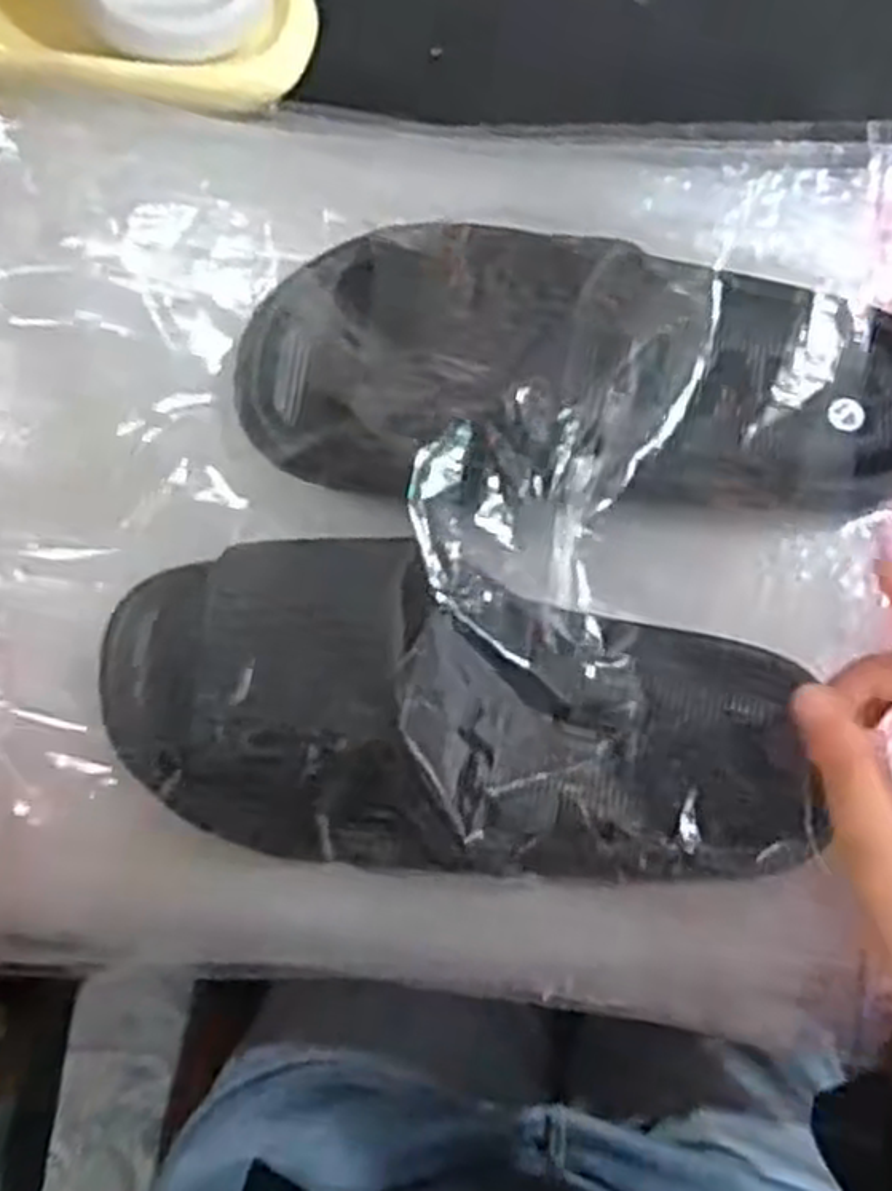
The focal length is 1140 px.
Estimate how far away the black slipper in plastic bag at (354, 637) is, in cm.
38.1
